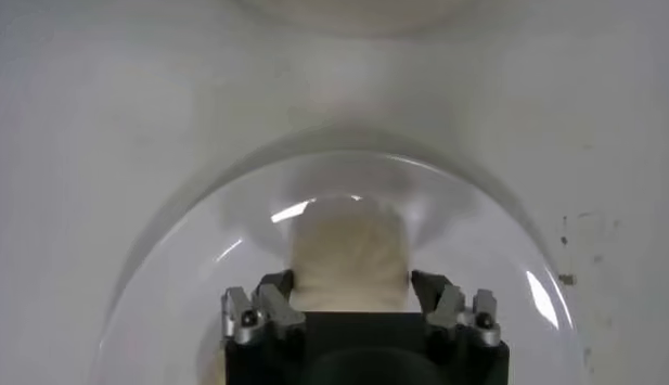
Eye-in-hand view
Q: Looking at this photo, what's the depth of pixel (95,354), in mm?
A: 233mm
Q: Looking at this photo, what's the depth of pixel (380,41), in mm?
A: 266mm
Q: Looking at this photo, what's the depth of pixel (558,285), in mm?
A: 267mm
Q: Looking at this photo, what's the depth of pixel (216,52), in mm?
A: 254mm
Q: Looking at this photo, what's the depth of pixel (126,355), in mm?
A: 222mm
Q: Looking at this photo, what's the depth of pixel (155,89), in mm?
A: 248mm
